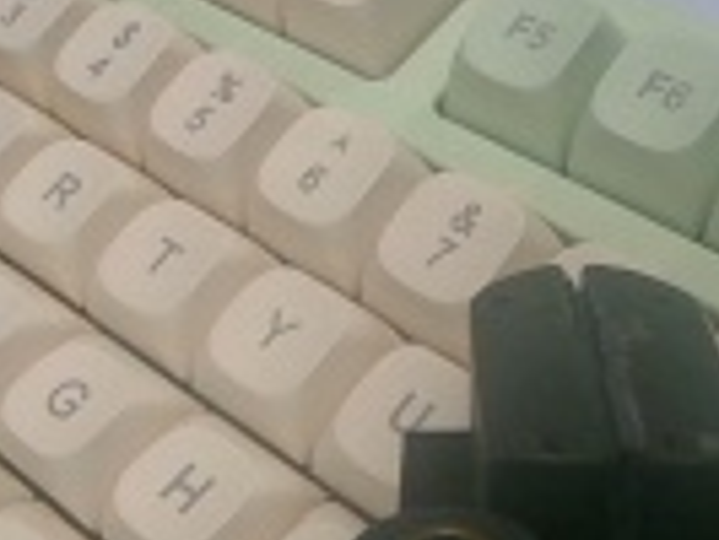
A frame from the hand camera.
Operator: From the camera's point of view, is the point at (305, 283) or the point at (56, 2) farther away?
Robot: the point at (56, 2)
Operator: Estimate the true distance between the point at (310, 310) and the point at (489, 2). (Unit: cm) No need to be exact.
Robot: 4 cm
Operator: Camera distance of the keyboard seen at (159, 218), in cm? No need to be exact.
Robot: 14 cm
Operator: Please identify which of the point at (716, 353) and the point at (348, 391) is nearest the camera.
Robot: the point at (716, 353)
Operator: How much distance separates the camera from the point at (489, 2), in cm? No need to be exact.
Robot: 14 cm
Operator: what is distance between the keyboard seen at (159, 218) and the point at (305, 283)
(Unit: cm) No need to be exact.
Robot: 2 cm
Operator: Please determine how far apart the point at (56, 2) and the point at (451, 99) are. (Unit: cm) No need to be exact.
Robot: 6 cm
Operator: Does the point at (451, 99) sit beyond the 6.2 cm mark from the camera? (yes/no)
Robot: yes
